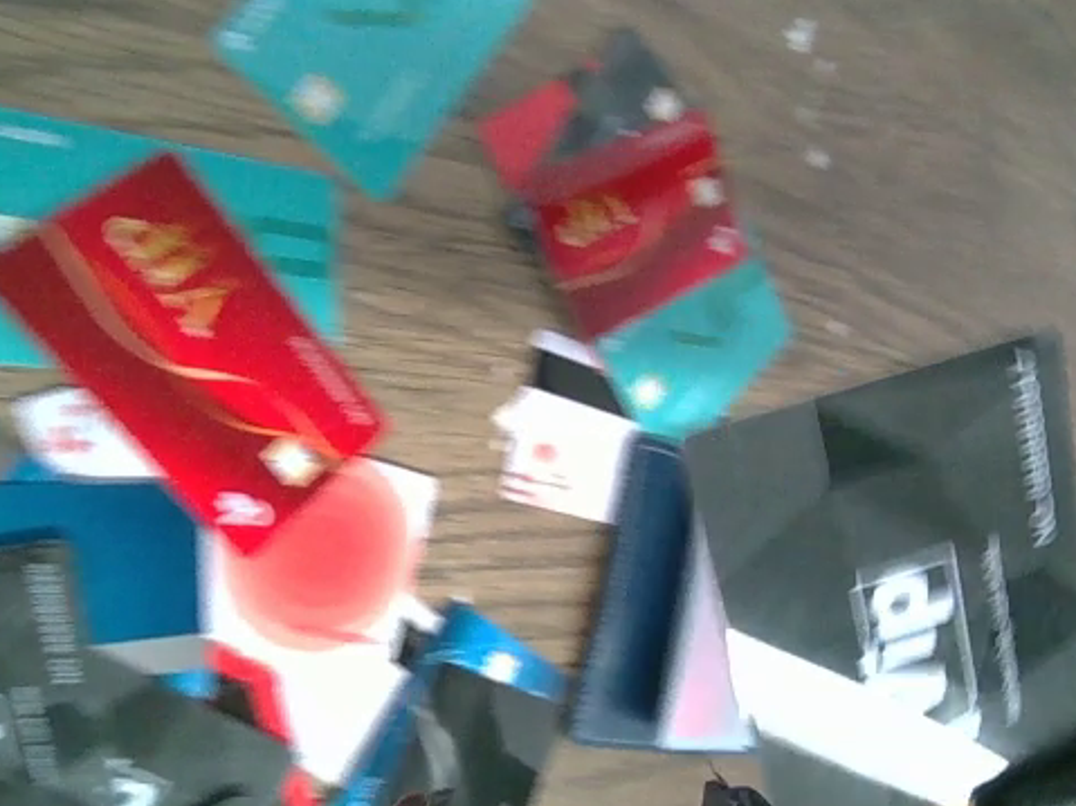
Measured side to side, is the red credit card at (135, 286) larger than 2 centimeters? Answer yes or no. Answer: yes
Tell me: the teal card at (12, 169) or the black card at (895, 521), which is nearer the camera? Tell me briefly. Answer: The black card.
